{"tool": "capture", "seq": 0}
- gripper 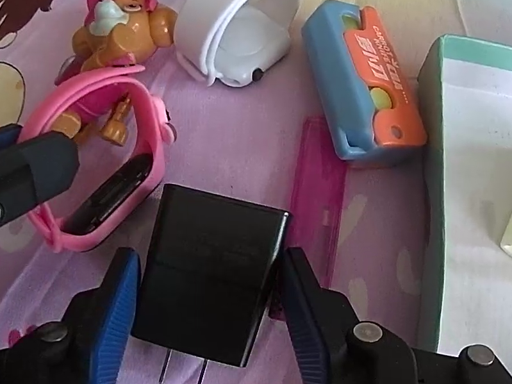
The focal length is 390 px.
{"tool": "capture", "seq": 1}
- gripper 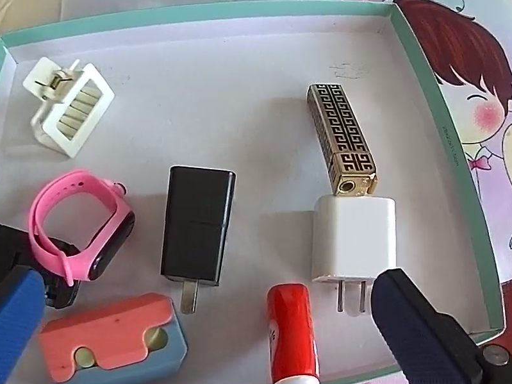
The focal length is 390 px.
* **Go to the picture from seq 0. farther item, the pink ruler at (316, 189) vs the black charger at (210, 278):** The pink ruler.
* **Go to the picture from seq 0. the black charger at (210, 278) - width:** 3.9 cm.
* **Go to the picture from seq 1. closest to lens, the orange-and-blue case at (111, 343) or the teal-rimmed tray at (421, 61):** The orange-and-blue case.
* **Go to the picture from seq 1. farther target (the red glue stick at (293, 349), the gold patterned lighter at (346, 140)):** The gold patterned lighter.
